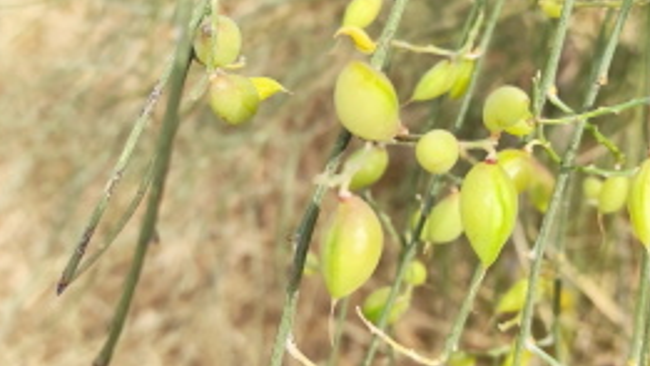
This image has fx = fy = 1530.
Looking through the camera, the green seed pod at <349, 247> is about 20.4 centimeters away.
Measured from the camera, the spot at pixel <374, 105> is 19.9 centimeters away.
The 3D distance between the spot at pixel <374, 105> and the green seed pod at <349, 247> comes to 2.0 centimeters.
